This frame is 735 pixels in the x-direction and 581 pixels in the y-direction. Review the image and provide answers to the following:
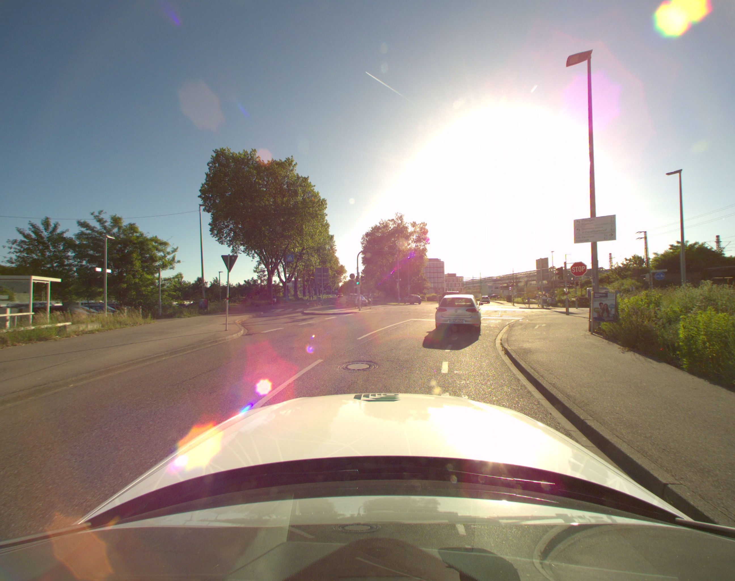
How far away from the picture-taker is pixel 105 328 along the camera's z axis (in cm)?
1163

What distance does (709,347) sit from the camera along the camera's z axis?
15.3ft

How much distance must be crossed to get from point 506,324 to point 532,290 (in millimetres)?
59769

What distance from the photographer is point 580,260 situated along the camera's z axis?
1691 centimetres

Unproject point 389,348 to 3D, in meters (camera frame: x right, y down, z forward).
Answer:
(0.45, 1.60, 7.50)

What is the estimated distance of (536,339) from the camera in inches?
320

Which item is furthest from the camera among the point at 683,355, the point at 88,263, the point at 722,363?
the point at 88,263

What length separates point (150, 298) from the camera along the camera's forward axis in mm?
20331

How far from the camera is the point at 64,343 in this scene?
28.1ft

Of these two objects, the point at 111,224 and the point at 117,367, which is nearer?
the point at 117,367

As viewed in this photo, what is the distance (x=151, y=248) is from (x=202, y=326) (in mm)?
9686

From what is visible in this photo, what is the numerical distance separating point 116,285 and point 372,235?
48.7m

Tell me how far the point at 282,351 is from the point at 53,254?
19.2 m

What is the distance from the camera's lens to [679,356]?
450 cm

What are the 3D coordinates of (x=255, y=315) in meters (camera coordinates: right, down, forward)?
(-9.22, 2.05, 21.73)

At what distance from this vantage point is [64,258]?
15492mm

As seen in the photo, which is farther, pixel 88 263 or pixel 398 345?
pixel 88 263

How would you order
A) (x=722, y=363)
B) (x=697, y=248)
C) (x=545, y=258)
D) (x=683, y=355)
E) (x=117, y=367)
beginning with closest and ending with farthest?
(x=722, y=363), (x=683, y=355), (x=117, y=367), (x=545, y=258), (x=697, y=248)

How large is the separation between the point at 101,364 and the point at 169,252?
17587mm

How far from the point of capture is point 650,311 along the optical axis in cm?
735

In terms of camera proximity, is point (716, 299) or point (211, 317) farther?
point (211, 317)

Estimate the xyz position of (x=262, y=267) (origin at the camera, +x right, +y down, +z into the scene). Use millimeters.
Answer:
(-17784, -3345, 44226)

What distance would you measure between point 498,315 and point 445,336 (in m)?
9.51
